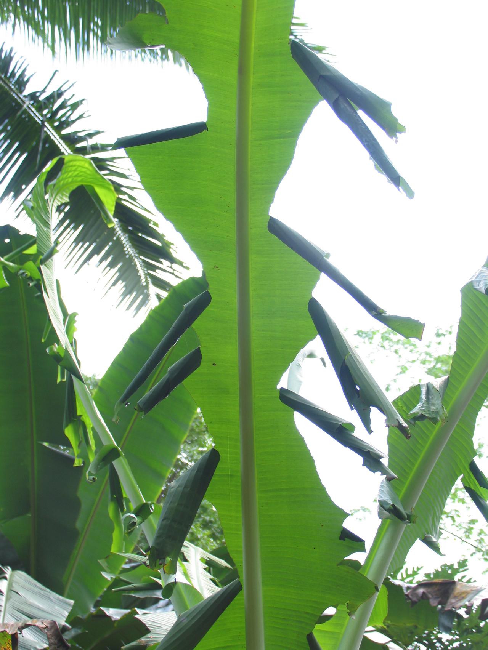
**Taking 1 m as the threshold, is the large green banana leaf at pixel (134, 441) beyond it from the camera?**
yes

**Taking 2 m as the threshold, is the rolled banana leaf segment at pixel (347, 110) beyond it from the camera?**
no

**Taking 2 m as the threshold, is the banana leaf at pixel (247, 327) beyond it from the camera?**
no

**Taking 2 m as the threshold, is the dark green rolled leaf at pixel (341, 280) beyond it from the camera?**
no

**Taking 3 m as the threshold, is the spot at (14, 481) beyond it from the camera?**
no

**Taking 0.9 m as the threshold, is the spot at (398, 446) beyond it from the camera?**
yes

